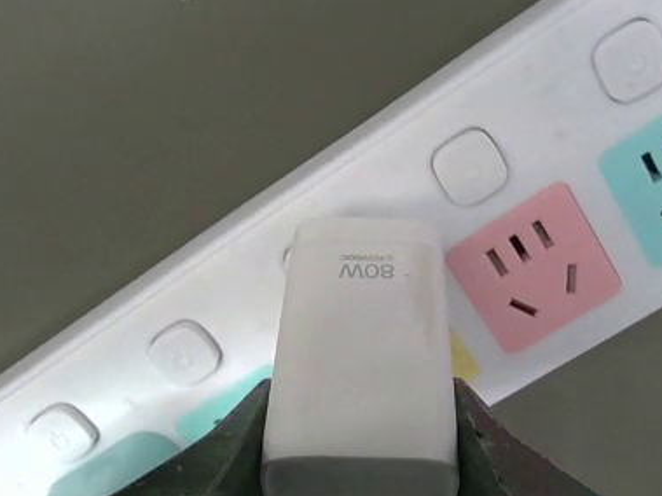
Relative to the camera, is the surface at x=149, y=444 nearer than the white power strip at x=552, y=126? Return a boolean.
False

From where this photo was taken, how far away is the surface at x=400, y=62? In centimetres, please.
18.0 centimetres, roughly.

Could you estimate how far the surface at x=596, y=320 is from the camera? In centimetres, please.
That's 16.9 centimetres.

How far back from the lens is the surface at x=196, y=350? In centimetres, please.
The surface at x=196, y=350 sits about 17.4 centimetres away.

hey which is further back, the surface at x=634, y=292 or the surface at x=117, y=184
The surface at x=117, y=184 is the farther one.

How far apart, point to point, are the surface at x=596, y=320 and the white power strip at x=552, y=126? In centimetres, please.
My estimate is 5.1 centimetres.

How far into the scene is the surface at x=379, y=133, counting from the camera? In centimetres, please.
The surface at x=379, y=133 sits about 15.9 centimetres away.

